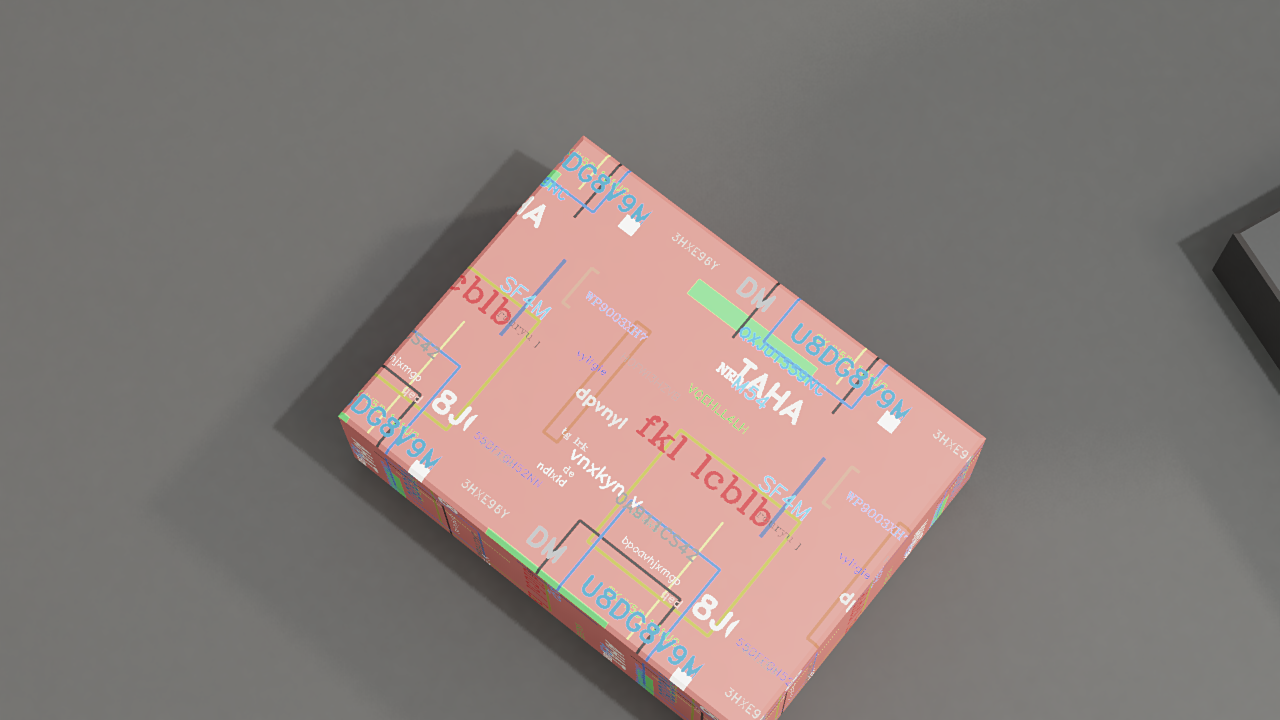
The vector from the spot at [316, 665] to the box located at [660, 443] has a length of 7.4 cm.
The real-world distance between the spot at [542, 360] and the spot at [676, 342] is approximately 2.3 cm.
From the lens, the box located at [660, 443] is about 46.3 cm away.
